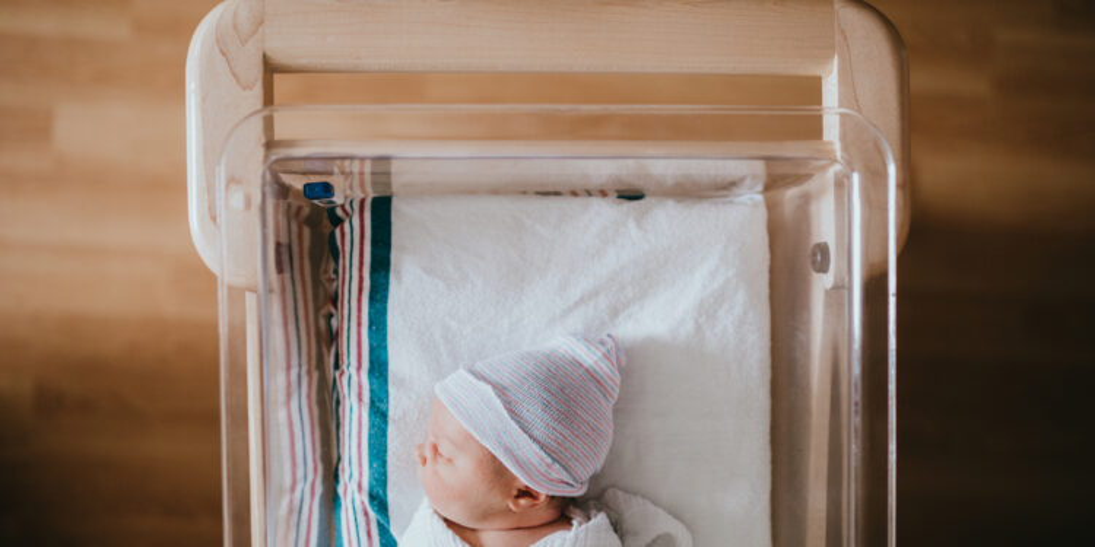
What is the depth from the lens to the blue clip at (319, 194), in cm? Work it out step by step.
Edge pixels: (302, 194), (335, 194)
True span across the line of sight: about 3.2 cm
Span in the image = 335 - 302 = 33 px
Focal length: about 700 px
Depth = focal length * true span / span in the image = 700 * 3.2 / 33 = 67.9 cm
